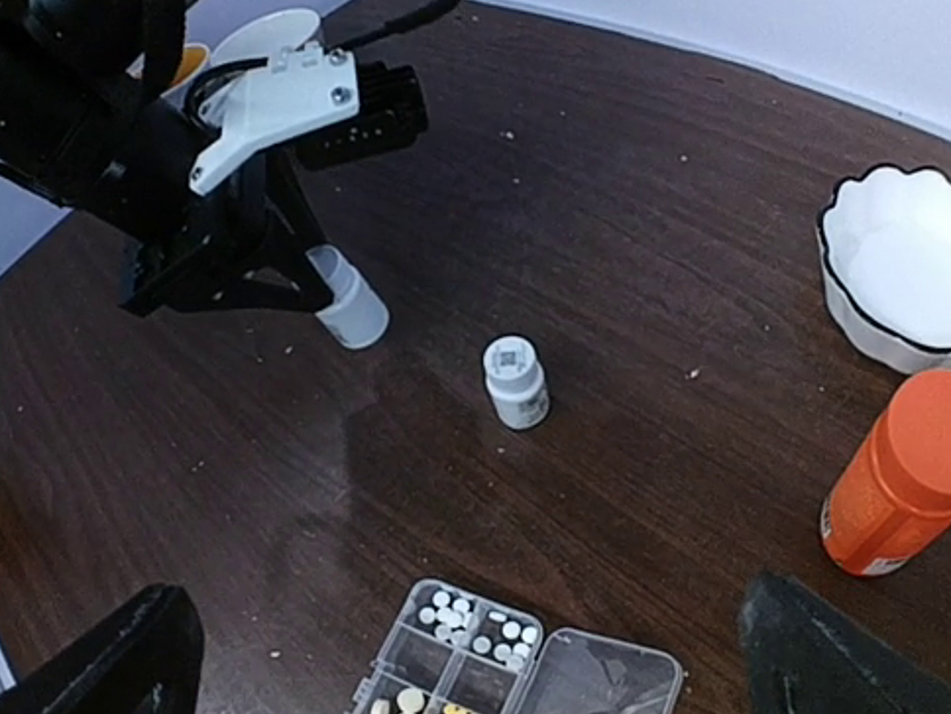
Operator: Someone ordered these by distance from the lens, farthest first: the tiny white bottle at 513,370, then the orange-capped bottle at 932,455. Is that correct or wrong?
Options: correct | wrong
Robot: correct
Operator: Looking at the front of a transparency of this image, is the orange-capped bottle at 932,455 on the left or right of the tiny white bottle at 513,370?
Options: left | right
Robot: right
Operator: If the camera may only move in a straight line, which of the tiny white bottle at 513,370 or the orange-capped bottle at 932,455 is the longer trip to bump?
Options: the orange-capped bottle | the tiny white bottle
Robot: the tiny white bottle
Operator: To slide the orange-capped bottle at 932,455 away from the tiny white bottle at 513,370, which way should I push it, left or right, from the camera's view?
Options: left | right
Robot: right
